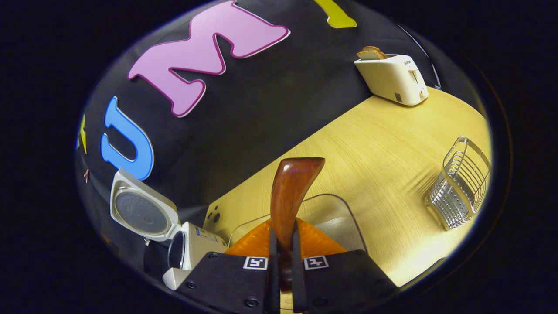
Question: depth from camera for the table located at (383, 144)
Answer: approximately 0.249 m

Question: Length of the straight line joining the wooden spoon located at (291, 192) and the spot at pixel (374, 181)?
Answer: approximately 0.213 m

Question: Could you estimate how far the wooden spoon located at (291, 192) is from the camera?
Answer: approximately 0.089 m

